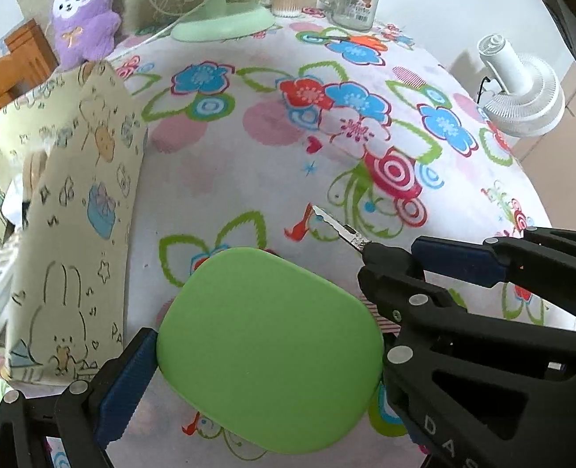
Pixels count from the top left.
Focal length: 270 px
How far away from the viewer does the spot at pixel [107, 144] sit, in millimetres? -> 135 mm
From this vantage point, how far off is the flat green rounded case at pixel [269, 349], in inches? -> 3.7 in
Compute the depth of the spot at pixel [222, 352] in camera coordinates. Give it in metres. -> 0.094 m
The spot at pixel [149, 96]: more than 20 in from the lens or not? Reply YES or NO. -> NO
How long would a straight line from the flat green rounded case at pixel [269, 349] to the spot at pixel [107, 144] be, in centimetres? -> 15.0 cm
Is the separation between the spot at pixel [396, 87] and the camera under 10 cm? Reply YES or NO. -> NO
